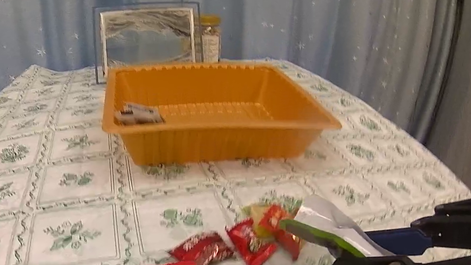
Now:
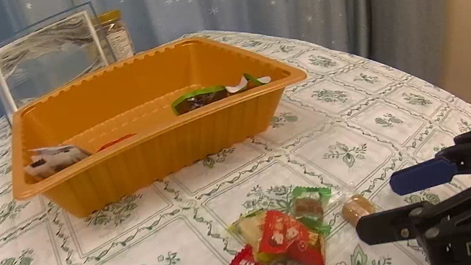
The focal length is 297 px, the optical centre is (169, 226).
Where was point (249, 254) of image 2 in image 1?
[250, 223]
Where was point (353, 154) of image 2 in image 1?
[356, 197]
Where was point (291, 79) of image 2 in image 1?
[328, 125]
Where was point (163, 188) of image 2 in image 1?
[206, 168]
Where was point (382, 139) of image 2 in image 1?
[385, 196]
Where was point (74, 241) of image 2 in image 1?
[128, 178]
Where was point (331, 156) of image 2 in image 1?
[338, 192]
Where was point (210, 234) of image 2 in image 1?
[228, 207]
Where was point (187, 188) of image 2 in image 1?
[224, 173]
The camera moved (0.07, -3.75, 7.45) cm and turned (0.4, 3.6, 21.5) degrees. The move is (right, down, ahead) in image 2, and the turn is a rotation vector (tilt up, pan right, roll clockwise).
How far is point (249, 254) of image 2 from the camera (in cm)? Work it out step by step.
In image 1: (250, 223)
Lens distortion: small
Without the rotation = (250, 223) rotated by (-0.4, -3.6, -21.5) degrees = (224, 199)
Disparity in y = 199 - 254 = -55 px
Pixels from centre = 199 - 226 = -27 px
Depth = (focal length · move down - pixels from centre · move ahead) / disparity = (297 · (-3.75) - (-27) · 7.45) / (-55) = (-1113.75 - (-201.15)) / (-55) = -912.6 / (-55) = 16.6 cm
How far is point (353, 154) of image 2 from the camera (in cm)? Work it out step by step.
In image 1: (356, 197)
Lens distortion: too large to triangulate
Depth ≈ 22.7 cm
